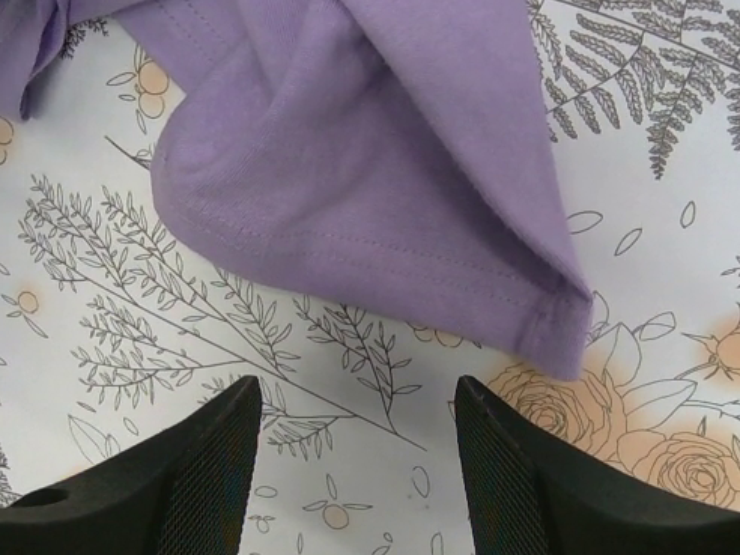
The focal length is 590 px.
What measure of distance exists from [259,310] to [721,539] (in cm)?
15.5

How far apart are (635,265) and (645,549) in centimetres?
11.8

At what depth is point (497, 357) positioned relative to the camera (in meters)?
0.169

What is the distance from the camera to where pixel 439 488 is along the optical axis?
0.181 meters

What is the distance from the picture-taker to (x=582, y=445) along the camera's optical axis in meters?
0.167

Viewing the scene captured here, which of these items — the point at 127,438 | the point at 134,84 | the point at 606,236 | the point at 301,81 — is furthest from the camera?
the point at 127,438

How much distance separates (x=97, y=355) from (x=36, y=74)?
0.092 m

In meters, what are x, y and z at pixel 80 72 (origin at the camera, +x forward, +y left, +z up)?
(0.184, 0.090, 0.063)

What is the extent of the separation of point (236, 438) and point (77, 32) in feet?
0.453

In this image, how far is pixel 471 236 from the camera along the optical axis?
0.534ft

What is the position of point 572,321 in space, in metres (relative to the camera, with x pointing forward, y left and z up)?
(0.156, -0.053, -0.012)

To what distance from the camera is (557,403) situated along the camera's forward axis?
0.167 metres

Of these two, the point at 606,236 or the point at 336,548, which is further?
the point at 336,548

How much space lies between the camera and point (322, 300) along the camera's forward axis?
179mm

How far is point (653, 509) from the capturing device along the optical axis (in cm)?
6.8

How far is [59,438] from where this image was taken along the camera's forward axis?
21.7 centimetres

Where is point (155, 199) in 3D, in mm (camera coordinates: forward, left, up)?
(166, 60, 22)

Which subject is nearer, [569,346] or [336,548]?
[569,346]

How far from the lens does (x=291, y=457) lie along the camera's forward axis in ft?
0.632

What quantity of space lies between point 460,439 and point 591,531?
8.2 centimetres

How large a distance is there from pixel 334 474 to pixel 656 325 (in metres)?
0.107

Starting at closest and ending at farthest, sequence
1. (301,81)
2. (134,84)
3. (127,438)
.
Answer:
(301,81) → (134,84) → (127,438)

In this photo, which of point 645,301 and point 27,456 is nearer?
point 645,301
